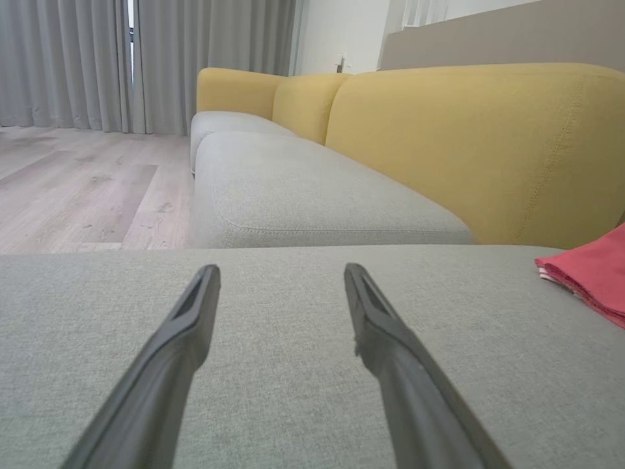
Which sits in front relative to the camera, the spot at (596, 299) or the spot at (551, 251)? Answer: spot at (596, 299)
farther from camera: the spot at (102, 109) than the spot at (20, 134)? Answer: yes
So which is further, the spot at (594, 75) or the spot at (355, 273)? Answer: spot at (594, 75)
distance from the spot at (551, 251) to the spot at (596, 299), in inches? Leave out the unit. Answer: 10.0
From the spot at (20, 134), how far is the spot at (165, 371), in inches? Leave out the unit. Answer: 137.0
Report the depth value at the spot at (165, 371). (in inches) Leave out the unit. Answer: 2.4
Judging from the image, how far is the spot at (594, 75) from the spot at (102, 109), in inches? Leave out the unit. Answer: 138.1
